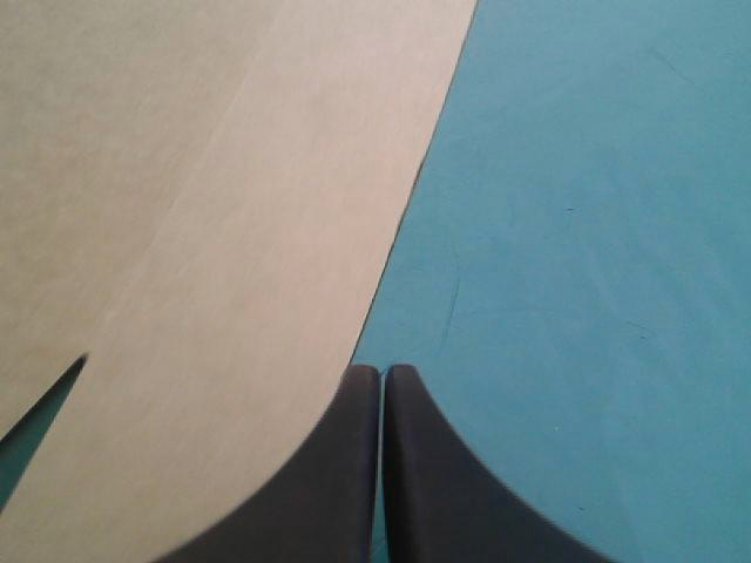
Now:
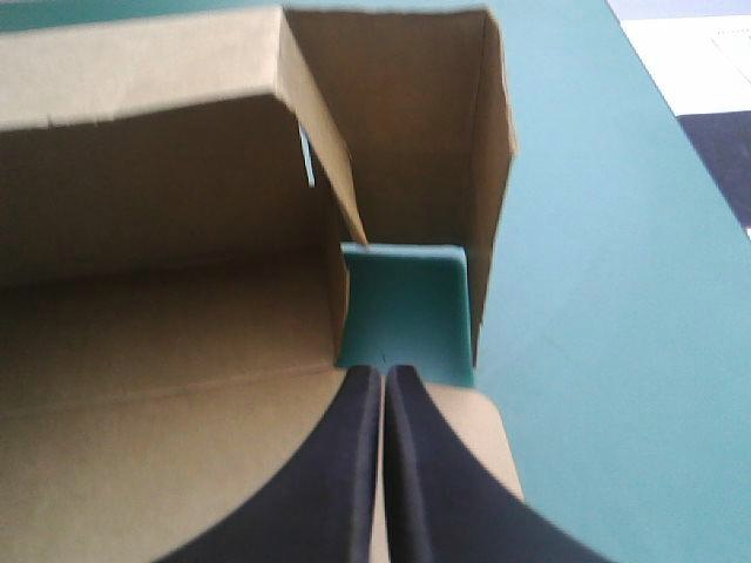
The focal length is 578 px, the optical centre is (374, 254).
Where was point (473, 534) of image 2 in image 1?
on the gripper
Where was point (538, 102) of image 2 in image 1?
out of view
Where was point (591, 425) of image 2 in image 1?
[703, 150]
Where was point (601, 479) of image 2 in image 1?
[708, 207]
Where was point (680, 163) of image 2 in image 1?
out of view
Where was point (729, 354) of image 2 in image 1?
out of view
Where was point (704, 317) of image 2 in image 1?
out of view
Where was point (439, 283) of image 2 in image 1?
out of view
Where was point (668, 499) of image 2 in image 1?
out of view
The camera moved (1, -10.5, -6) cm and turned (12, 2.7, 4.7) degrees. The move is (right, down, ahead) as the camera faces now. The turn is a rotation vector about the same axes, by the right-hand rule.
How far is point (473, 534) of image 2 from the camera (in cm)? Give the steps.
Same point in image 1: it moves with the camera, so can't triangulate
Depth by eye ≈ 6.4 cm
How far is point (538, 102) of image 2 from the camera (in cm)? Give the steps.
Same point in image 1: out of view, so can't triangulate
Depth by eye ≈ 53.5 cm
